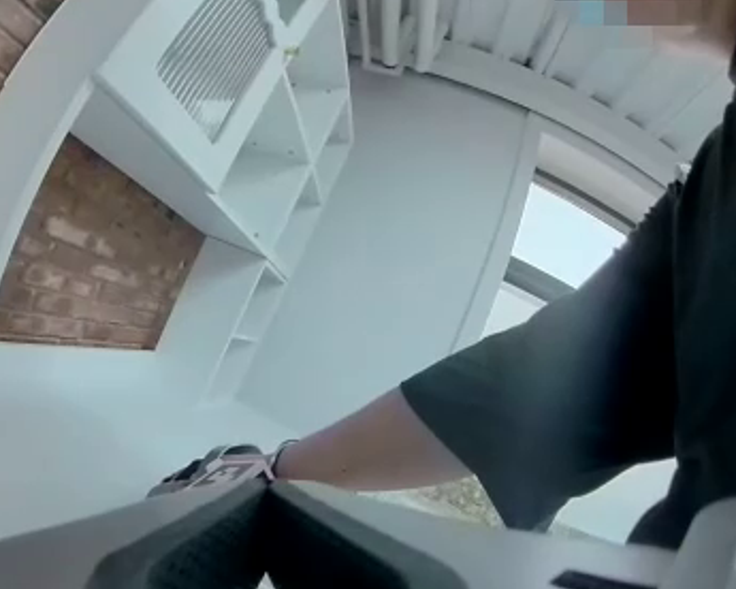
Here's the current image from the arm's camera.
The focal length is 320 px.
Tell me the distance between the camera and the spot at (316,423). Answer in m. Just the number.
1.42
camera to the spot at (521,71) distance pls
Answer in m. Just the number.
1.72
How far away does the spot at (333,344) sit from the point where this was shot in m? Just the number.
1.49
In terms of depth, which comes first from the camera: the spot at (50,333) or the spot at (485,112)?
spot at (50,333)
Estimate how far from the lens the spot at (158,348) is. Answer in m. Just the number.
0.84
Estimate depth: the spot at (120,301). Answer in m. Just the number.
0.73
